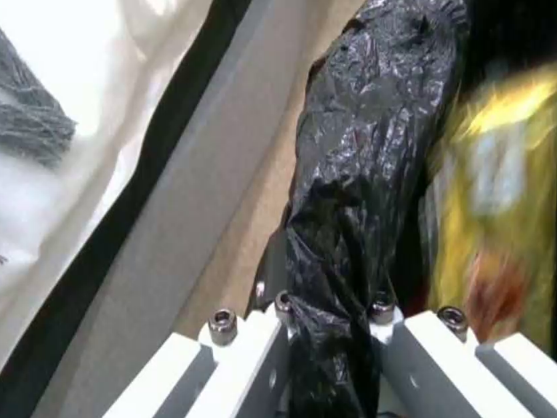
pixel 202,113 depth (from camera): 51 cm
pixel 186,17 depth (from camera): 38 cm
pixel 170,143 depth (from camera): 47 cm
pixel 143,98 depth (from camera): 34 cm
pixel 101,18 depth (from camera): 27 cm
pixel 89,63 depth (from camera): 27 cm
